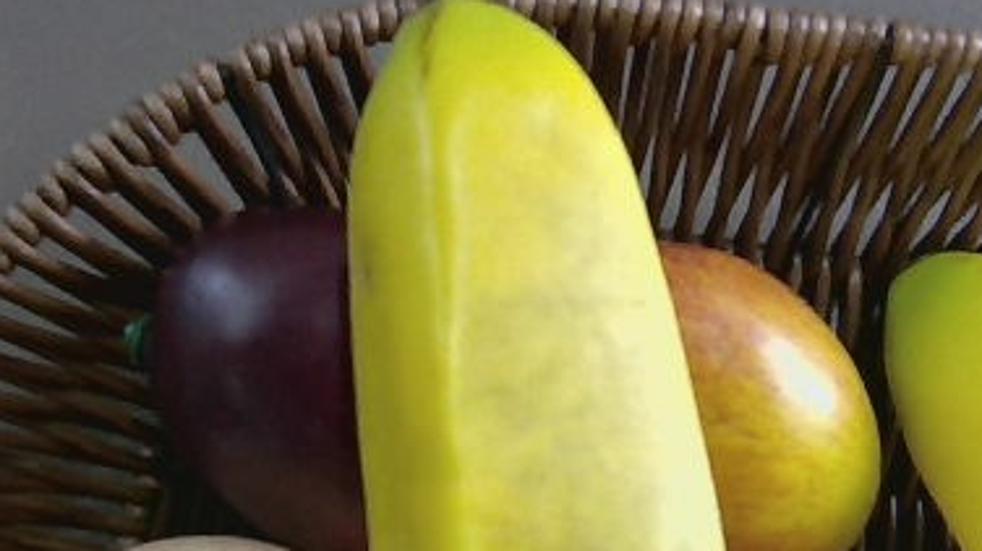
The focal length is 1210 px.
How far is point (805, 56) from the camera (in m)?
0.198
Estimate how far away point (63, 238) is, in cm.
19.5
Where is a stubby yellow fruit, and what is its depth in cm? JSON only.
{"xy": [787, 416], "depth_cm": 18.0}
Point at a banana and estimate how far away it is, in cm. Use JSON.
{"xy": [544, 515], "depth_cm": 13.8}
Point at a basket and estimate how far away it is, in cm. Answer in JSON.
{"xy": [829, 147], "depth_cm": 21.1}
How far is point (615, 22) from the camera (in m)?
0.195
